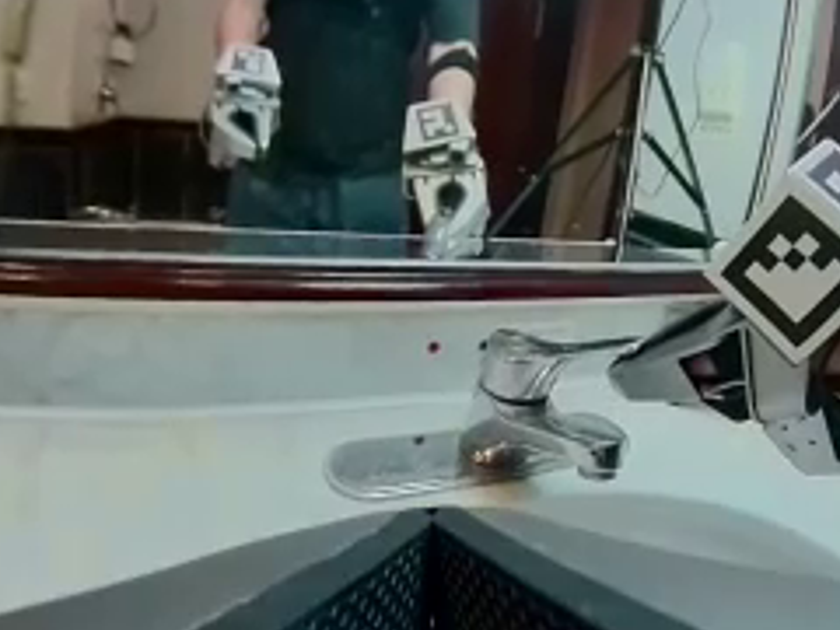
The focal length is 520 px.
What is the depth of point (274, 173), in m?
1.050
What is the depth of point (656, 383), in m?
0.288
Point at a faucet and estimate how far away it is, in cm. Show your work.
Position in the image: (516, 425)
Edge pixels: (541, 457), (549, 345)
Apparent size = √((549 - 541)² + (457 - 345)²) = 112 px
Physical size ≈ 7.9 cm
Distance from the camera = focal length · physical size / apparent size = 520 · 7.9 / 112 = 36.7 cm
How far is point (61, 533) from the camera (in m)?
0.259
